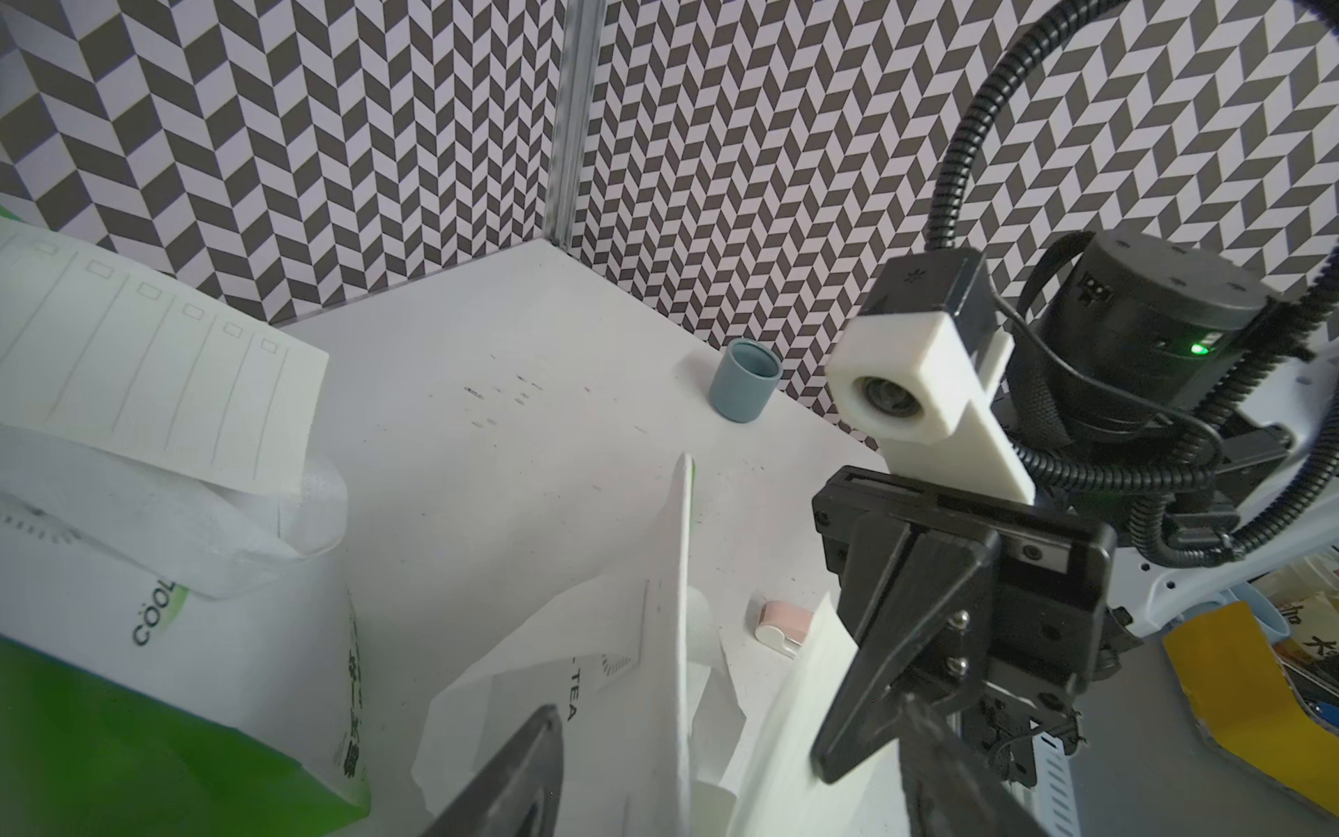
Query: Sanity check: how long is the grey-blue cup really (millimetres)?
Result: 103mm
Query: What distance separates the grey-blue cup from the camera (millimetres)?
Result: 553mm
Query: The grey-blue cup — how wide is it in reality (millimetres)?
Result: 70mm
